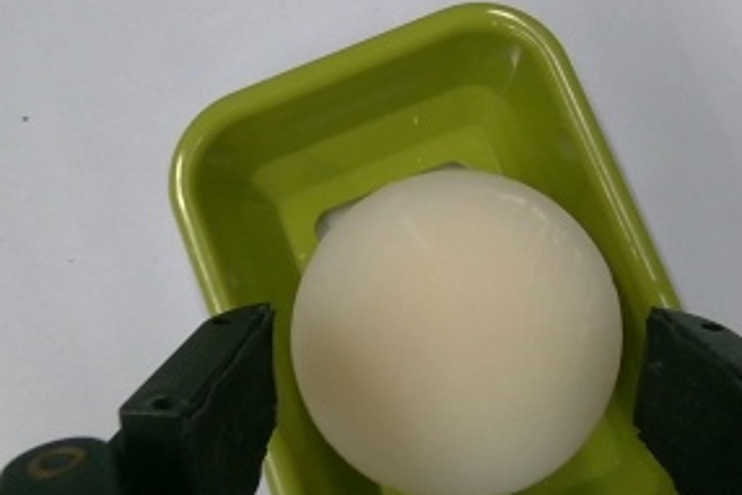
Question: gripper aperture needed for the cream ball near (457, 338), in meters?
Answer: 0.063

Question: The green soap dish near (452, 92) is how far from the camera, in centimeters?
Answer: 13.9

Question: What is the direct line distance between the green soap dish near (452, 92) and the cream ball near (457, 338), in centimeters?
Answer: 6.9

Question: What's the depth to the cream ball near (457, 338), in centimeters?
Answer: 10.4

